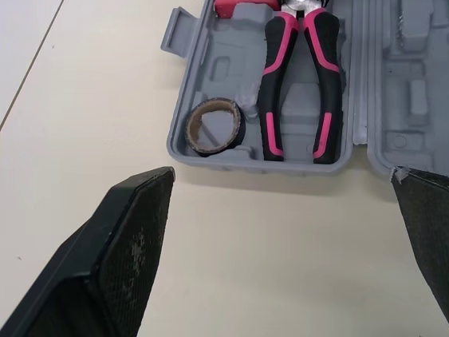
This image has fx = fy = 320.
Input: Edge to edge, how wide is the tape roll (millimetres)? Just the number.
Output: 41
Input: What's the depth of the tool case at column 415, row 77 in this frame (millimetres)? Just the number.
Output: 199
